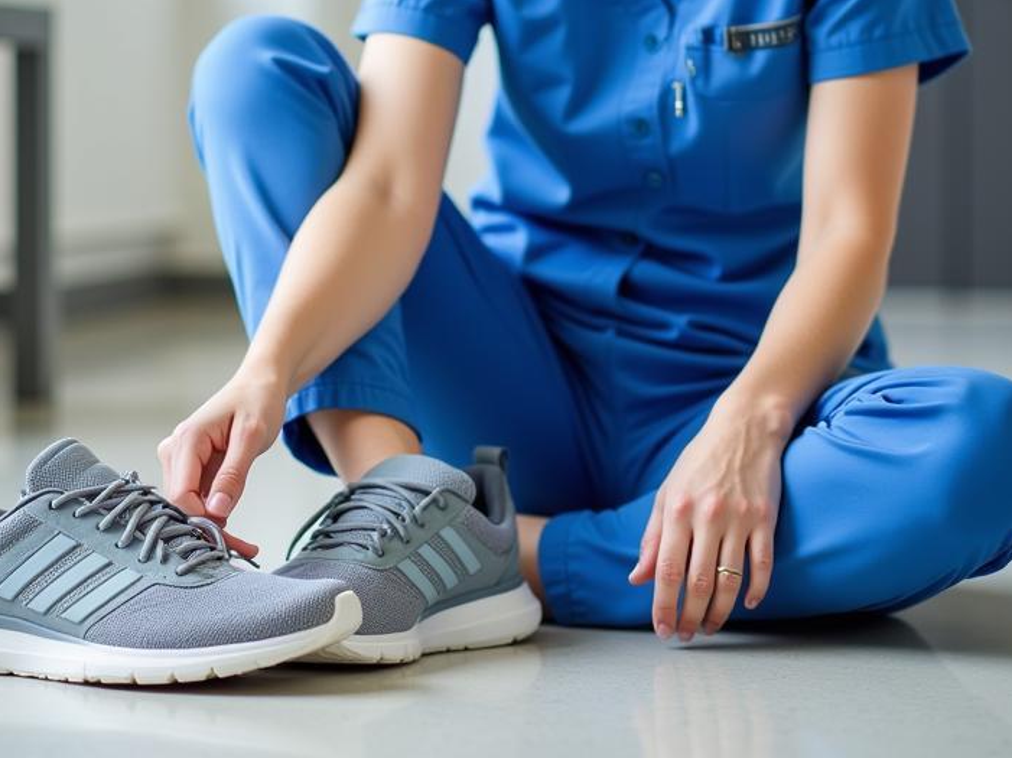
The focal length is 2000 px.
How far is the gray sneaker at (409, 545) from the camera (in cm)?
125.6
